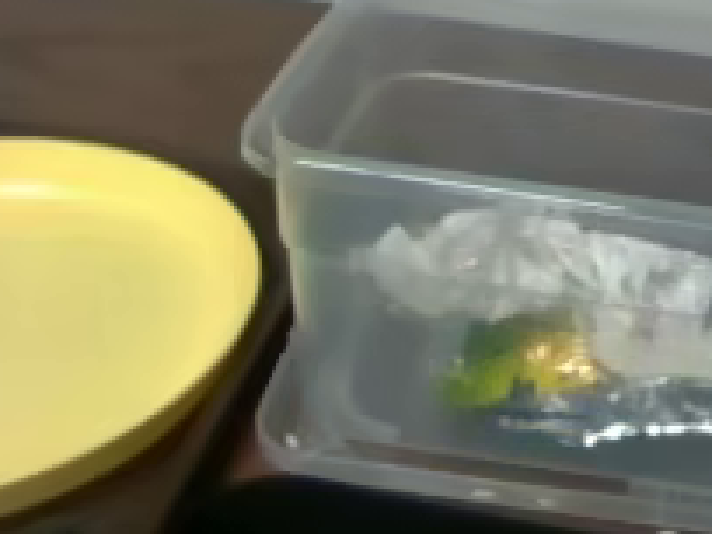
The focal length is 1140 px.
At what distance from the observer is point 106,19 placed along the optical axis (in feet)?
2.01

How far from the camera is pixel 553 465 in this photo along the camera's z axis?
0.33 metres

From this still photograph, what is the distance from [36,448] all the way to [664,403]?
176 mm

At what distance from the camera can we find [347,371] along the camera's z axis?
34.8cm

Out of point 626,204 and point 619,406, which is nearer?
point 626,204

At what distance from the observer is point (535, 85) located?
383mm

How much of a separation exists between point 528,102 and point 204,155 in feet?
0.53

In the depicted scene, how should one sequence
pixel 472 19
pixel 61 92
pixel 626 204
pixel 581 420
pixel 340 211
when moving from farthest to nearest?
pixel 61 92
pixel 472 19
pixel 581 420
pixel 340 211
pixel 626 204

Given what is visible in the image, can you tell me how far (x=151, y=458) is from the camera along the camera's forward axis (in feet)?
1.12

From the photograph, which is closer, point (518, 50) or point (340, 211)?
point (340, 211)

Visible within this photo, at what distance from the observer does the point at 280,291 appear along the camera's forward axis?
0.39m

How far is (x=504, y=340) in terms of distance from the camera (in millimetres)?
323

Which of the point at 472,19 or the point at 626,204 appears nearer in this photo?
the point at 626,204

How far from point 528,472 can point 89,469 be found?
0.12 meters

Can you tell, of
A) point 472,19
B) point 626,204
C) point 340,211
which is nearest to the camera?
point 626,204

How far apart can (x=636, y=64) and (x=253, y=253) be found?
0.475 feet

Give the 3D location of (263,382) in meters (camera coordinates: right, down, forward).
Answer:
(-0.026, 0.035, 0.365)

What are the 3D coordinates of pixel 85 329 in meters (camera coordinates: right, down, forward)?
(-0.082, 0.019, 0.393)

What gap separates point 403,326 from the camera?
0.33 metres

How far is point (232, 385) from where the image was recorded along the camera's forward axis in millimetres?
357

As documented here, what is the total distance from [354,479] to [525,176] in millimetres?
122

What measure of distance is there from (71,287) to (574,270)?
18.5cm

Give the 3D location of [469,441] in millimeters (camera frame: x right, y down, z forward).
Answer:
(34, 51, 337)
